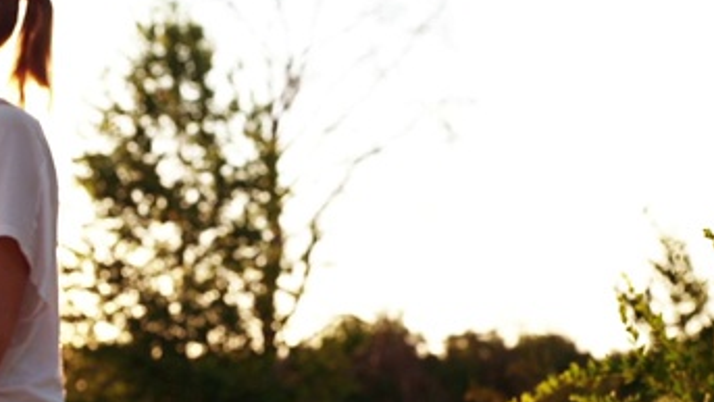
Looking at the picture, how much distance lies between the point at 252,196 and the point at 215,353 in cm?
178

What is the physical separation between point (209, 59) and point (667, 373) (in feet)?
44.2

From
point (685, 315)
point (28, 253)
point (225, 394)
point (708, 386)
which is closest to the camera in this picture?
point (28, 253)

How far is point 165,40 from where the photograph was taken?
691 inches

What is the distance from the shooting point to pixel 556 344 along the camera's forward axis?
57.6ft

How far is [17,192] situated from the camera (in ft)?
11.8

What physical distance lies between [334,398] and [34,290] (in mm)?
13953

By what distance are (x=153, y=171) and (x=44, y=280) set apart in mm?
13317

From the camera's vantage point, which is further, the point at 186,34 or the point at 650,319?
the point at 186,34

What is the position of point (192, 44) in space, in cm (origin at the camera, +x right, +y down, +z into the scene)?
(-174, -165, 1762)

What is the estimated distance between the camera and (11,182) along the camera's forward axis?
11.9 ft

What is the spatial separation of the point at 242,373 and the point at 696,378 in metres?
11.9

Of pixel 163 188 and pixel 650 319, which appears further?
pixel 163 188

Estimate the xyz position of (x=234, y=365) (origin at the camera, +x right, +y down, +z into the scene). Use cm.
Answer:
(-120, 161, 1626)

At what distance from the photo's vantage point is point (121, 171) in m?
16.9

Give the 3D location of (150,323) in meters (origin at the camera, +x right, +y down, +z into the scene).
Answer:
(-2.04, 1.21, 16.39)

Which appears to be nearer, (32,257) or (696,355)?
(32,257)

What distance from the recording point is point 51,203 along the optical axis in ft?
12.2

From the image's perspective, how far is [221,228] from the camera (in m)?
16.8

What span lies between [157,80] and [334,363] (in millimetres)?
3503

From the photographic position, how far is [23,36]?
4.16 meters

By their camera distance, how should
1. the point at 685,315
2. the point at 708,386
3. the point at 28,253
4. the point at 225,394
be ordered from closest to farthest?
the point at 28,253 < the point at 708,386 < the point at 685,315 < the point at 225,394

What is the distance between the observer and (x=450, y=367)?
19475 millimetres
